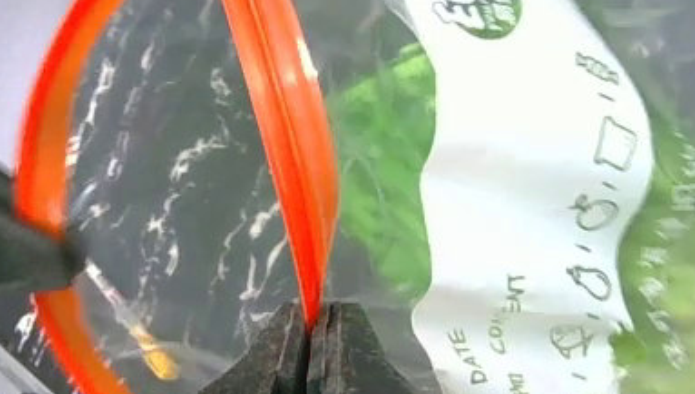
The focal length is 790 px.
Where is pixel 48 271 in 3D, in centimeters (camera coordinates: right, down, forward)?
(-7.7, 1.9, 20.3)

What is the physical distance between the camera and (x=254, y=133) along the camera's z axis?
1.876ft

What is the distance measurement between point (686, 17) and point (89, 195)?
1.629 ft

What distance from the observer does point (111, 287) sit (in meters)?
0.62

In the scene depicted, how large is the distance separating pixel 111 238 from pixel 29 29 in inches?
10.72

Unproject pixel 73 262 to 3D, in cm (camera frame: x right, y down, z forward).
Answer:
(-7.1, 1.7, 20.5)

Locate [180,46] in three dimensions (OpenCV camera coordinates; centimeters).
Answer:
(-13.8, -12.4, 65.6)

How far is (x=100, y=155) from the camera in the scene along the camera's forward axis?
68.8 cm

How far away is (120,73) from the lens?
70.2 cm

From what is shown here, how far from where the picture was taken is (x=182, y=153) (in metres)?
0.62

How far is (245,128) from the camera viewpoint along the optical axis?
57.9cm

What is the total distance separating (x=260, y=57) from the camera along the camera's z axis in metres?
0.13

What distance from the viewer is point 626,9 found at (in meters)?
0.42

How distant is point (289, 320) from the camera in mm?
133
